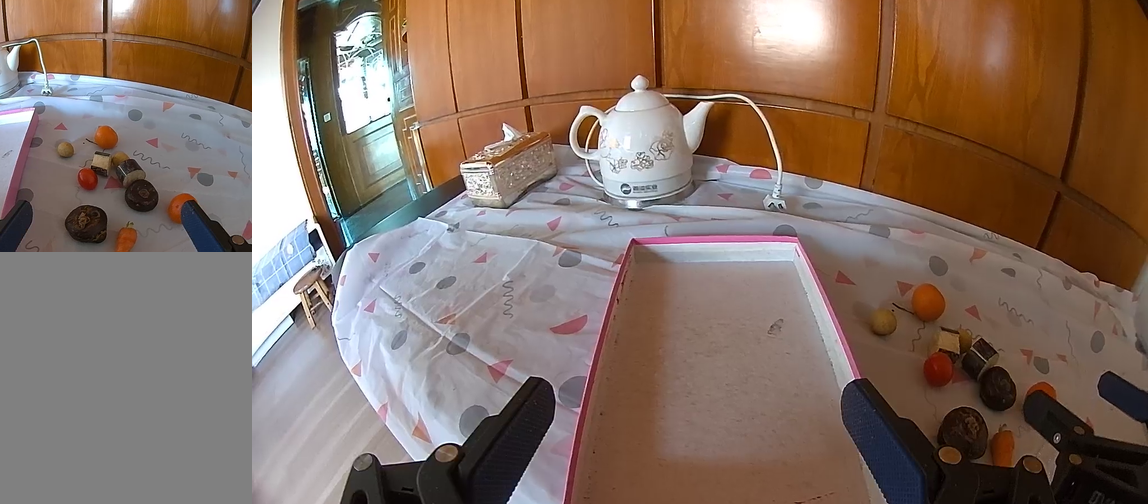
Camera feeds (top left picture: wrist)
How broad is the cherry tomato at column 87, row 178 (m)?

0.028 m.

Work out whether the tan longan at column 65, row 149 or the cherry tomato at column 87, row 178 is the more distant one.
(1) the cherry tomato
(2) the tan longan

2

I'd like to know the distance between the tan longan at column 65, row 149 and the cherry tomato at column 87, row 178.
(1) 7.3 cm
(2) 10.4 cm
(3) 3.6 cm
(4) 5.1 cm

1

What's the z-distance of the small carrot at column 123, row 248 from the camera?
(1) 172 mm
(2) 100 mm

1

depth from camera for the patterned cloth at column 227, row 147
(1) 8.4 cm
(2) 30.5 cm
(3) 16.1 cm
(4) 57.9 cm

2

